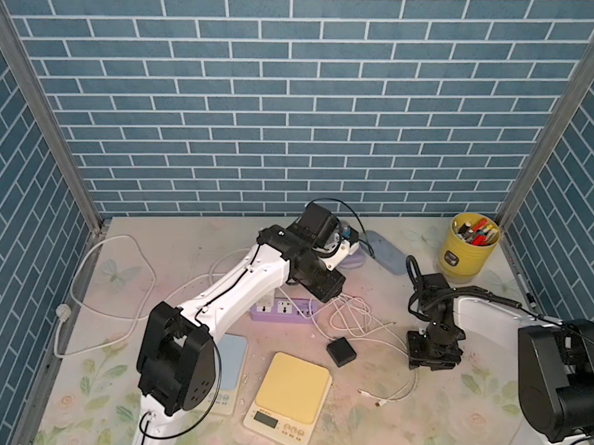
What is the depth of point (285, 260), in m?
0.642
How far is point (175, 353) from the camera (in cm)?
57.6
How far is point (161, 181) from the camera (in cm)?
116.5
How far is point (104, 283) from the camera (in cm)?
110.2
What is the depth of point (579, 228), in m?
0.956
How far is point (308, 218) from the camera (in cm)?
73.1
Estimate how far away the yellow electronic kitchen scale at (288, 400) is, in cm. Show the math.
Physical span ~ 17.7 cm
Edge pixels: (272, 441), (305, 359)
Apparent span = sqrt((305 - 272)**2 + (441 - 359)**2) = 88 px
Focal length ~ 430 px
Distance = focal length * physical span / apparent span = 430 * 17.7 / 88 = 86.5 cm
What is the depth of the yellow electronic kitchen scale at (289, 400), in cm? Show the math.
Physical span ~ 13.6 cm
Edge pixels: (258, 388), (320, 413)
Apparent span = sqrt((320 - 258)**2 + (413 - 388)**2) = 67 px
Distance = focal length * physical span / apparent span = 430 * 13.6 / 67 = 87.3 cm
